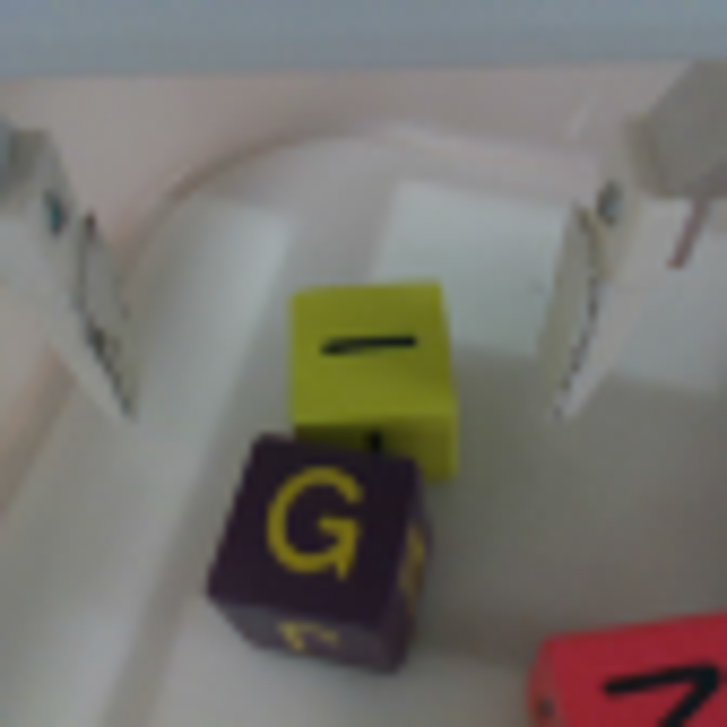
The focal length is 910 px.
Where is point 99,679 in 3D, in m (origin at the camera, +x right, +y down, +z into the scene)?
(-0.059, 0.068, 0.199)

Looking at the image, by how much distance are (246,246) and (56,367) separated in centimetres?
6.1

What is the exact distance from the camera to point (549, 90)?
263mm

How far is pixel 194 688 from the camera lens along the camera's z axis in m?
0.197

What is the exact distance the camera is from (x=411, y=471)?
0.592ft

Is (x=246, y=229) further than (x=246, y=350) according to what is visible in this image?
Yes

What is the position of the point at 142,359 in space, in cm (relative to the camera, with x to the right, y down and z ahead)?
(-6.0, -0.1, 23.9)

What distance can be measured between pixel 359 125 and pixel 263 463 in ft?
0.442

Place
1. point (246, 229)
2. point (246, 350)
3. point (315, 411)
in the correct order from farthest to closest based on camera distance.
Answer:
point (246, 229)
point (246, 350)
point (315, 411)

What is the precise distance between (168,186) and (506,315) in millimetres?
108

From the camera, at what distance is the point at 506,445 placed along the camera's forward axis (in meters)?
0.222

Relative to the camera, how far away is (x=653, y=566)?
20.5cm

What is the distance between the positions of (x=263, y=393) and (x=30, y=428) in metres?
0.059

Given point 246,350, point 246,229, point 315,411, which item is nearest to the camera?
point 315,411

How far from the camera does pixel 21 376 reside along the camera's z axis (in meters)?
0.234

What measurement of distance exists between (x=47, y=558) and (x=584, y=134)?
0.607 ft

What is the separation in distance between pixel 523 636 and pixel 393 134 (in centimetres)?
15.3

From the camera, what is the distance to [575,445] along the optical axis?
221mm

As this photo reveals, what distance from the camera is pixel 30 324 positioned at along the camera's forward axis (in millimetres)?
234

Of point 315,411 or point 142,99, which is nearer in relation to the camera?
point 315,411

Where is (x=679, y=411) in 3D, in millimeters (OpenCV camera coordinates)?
(75, 11, 224)

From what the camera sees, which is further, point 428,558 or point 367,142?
point 367,142

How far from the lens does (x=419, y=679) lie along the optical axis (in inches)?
7.71
